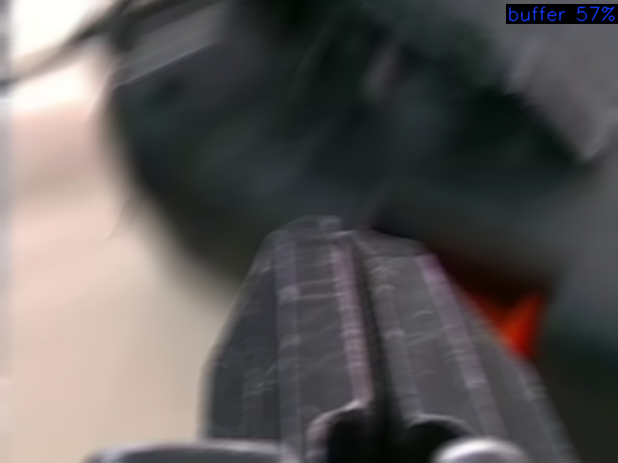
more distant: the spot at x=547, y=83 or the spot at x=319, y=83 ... spot at x=319, y=83
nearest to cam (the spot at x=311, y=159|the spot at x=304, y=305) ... spot at x=304, y=305
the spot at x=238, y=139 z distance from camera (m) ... 0.172
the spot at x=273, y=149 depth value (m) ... 0.167
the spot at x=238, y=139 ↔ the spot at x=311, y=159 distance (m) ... 0.020
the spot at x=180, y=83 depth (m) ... 0.175
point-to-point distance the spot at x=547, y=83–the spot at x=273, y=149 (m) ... 0.058
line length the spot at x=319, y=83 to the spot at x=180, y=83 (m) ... 0.032
